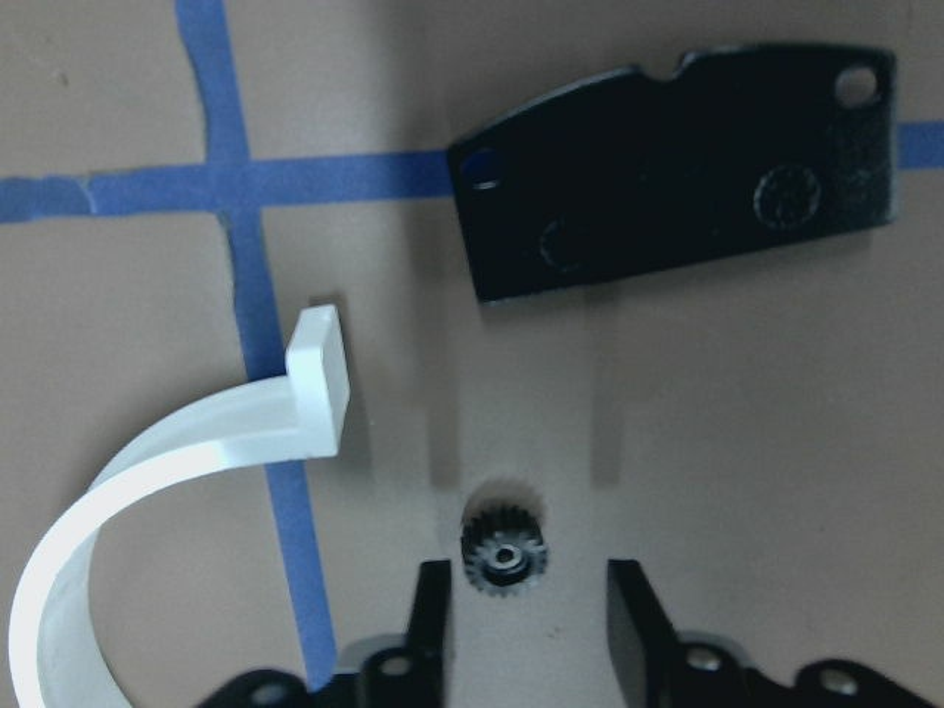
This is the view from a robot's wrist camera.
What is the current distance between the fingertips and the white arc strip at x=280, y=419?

approximately 7.1 cm

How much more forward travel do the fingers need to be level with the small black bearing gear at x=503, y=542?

approximately 1.6 cm

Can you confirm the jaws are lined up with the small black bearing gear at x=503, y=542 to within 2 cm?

yep

